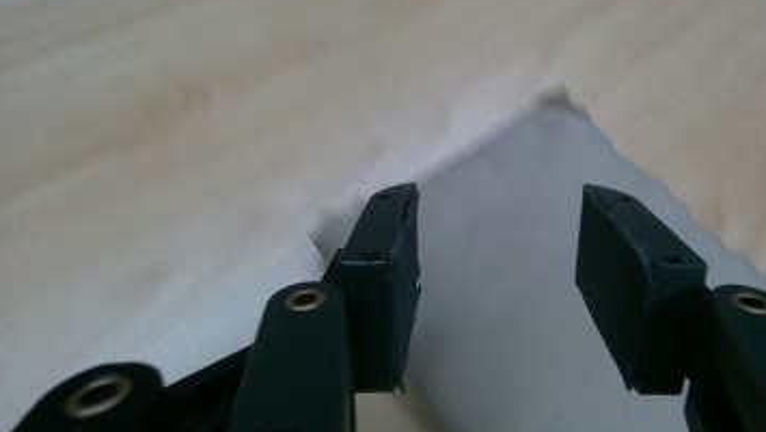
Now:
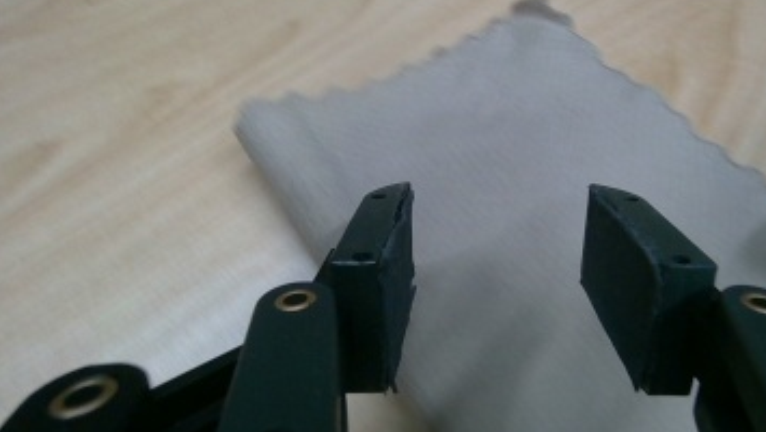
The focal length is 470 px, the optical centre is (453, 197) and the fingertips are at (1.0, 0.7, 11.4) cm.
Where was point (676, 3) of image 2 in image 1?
[723, 141]
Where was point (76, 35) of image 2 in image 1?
[175, 147]
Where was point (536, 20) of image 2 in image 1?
[559, 114]
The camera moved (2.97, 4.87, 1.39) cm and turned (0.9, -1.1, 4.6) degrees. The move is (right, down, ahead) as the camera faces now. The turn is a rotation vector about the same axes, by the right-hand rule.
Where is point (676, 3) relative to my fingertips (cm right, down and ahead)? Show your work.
In image 1: (723, 141)
Lens distortion: small
With the camera's turn undone = (723, 141) rotated by (-0.9, 1.1, -4.6) degrees = (729, 126)
Parallax in y = 126 − 3 = 123 px
Pixels from centre = 126 − 197 = -71 px
Depth = (focal length × move down − pixels from centre × move ahead) / parallax = (470 × 4.87 − (-71) × 1.39) / 123 = (2288.9 − (-98.69)) / 123 = 2387.59 / 123 = 19.4 cm
Right of the camera = (x − centre x) × depth / focal length = (676 − 453) × 19.4 / 470 = 9.2 cm
Down from the camera = (y − centre y) × depth / focal length = (3 − 197) × 19.4 / 470 = -8.0 cm
From the fingertips = (right, down, depth) − fingertips = (9.2, -8.0, 19.4) − (1.0, 0.7, 11.4) = (8.2, -8.7, 8.0) cm
If I closed now, would that point be between the fingertips? no
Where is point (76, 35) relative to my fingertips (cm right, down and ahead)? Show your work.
In image 1: (175, 147)
Lens distortion: small
With the camera's turn undone = (175, 147) rotated by (-0.9, 1.1, -4.6) degrees = (185, 177)
Parallax in y = 177 − 35 = 142 px
Pixels from centre = 177 − 197 = -20 px
Depth = (focal length × move down − pixels from centre × move ahead) / parallax = (470 × 4.87 − (-20) × 1.39) / 142 = (2288.9 − (-27.8)) / 142 = 2316.7 / 142 = 16.3 cm
Right of the camera = (x − centre x) × depth / focal length = (76 − 453) × 16.3 / 470 = -13.1 cm
Down from the camera = (y − centre y) × depth / focal length = (35 − 197) × 16.3 / 470 = -5.6 cm
From the fingertips = (right, down, depth) − fingertips = (-13.1, -5.6, 16.3) − (1.0, 0.7, 11.4) = (-14.1, -6.3, 4.9) cm
If I closed now, would that point be between the fingertips? no
